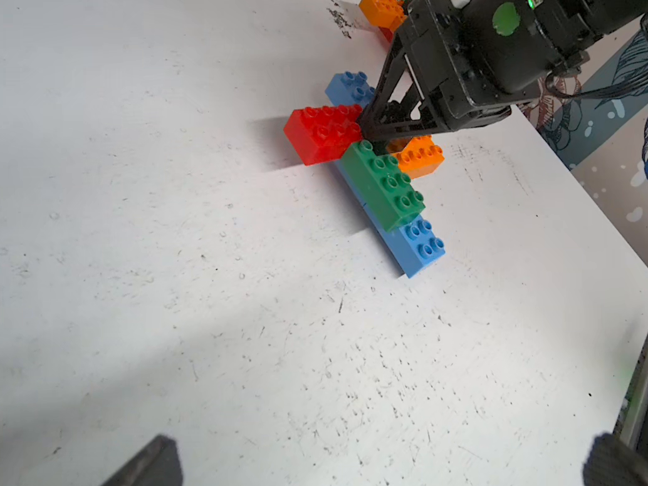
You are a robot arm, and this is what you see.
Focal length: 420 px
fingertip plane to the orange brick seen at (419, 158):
27.6 cm
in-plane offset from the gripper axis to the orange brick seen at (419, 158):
right by 3.2 cm, down by 3.4 cm
